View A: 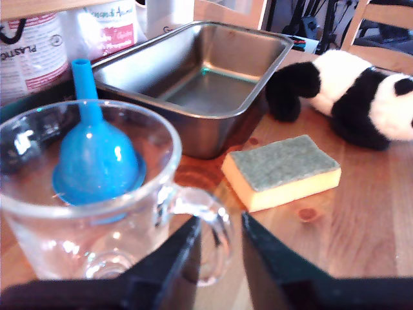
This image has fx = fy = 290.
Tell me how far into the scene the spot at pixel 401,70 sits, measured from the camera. It's about 1052 mm away.
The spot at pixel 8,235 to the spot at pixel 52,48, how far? About 150 mm apart.
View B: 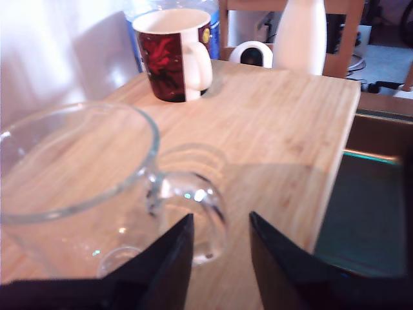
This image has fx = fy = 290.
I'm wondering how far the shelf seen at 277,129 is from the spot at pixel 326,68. Estimated: 488 mm.
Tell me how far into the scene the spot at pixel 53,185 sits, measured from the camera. It's roughly 239 mm from the lens.
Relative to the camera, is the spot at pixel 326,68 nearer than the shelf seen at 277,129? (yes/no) No
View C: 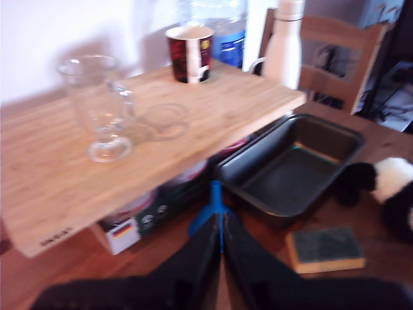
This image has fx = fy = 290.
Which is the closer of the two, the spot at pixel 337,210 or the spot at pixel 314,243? It looks like the spot at pixel 314,243 is nearer.
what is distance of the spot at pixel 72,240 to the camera Somewhere near 440 mm.
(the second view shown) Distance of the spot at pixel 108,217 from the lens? Depth: 213 mm.
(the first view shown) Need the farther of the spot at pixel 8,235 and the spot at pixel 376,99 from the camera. The spot at pixel 376,99 is deeper.
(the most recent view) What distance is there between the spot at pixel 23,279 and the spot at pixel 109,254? My estimate is 112 mm.
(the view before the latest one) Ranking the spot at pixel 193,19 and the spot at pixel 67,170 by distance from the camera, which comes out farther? The spot at pixel 193,19 is the farther one.
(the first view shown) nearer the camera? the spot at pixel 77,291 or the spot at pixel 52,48 The nearer one is the spot at pixel 77,291.
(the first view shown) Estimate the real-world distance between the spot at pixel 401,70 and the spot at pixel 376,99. Roughly 936 mm in a straight line.
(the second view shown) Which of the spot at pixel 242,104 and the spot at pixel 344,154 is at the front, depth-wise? Pretty sure it's the spot at pixel 242,104.
